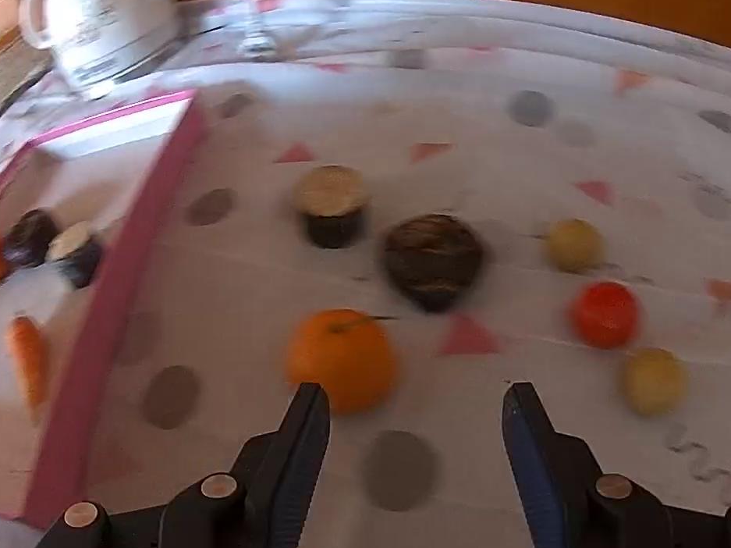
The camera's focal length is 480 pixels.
If an object at the centre and the small red fruit at [604, 314] were listed from left to right, would the small red fruit at [604, 314] be listed after or before the centre object?
After
From the camera's view, which of the two is not the rightmost: the small red fruit at [604, 314] or the dark round fruit at [432, 258]?
The dark round fruit
